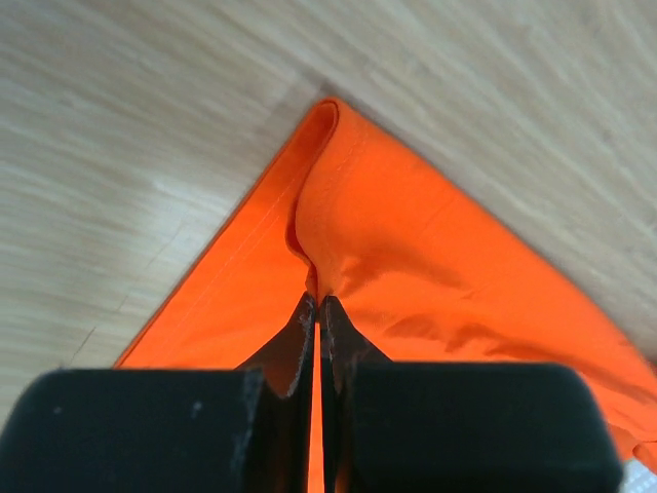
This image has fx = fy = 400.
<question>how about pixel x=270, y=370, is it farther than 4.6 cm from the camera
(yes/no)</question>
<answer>yes</answer>
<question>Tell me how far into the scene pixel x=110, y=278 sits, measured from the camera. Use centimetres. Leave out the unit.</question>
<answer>18.4</answer>
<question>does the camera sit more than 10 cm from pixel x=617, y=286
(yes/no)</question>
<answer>yes</answer>
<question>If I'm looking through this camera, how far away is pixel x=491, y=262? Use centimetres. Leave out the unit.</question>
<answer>25.0</answer>
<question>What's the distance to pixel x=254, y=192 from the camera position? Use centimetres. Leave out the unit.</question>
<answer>18.2</answer>
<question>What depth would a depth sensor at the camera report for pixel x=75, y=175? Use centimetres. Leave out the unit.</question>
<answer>15.7</answer>
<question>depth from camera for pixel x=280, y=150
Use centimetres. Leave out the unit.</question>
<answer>17.6</answer>
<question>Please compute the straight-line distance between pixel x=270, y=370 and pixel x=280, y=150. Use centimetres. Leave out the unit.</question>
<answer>12.0</answer>
